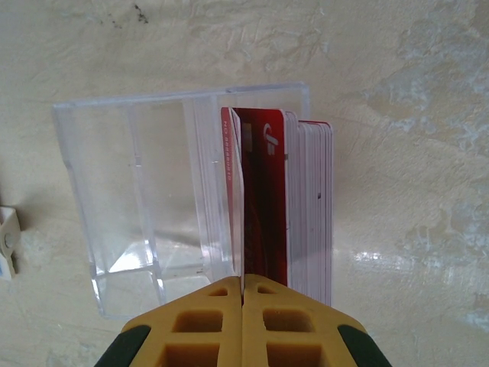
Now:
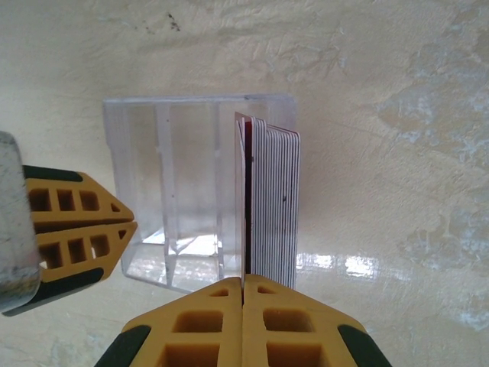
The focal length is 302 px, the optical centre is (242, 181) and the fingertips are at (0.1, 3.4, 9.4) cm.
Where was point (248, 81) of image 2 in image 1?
[225, 73]
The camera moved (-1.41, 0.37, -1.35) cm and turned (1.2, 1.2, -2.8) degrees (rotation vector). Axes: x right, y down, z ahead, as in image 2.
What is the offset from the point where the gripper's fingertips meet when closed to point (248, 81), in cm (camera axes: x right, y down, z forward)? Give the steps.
Same point in image 1: (225, 73)
Lens distortion: small
Corrected for the turn = (225, 73) rotated by (-1.2, -1.2, 2.8) degrees = (224, 79)
Disparity in x = 224 − 248 = -24 px
Pixels from centre = 224 − 242 = -18 px
Depth = (focal length × move right − pixels from centre × move ahead) / disparity = (302 × (-1.41) − (-18) × (-1.35)) / (-24) = (-425.82 − 24.3) / (-24) = -450.12 / (-24) = 18.8 cm
Right of the camera = (x − centre x) × depth / focal length = (248 − 242) × 18.8 / 302 = 0.4 cm
Down from the camera = (y − centre y) × depth / focal length = (81 − 181) × 18.8 / 302 = -6.2 cm
Offset = (right, down, depth) − fingertips = (0.4, -6.2, 18.8) − (0.1, 3.4, 9.4) = (0.3, -9.6, 9.4) cm
Between the fingers? no
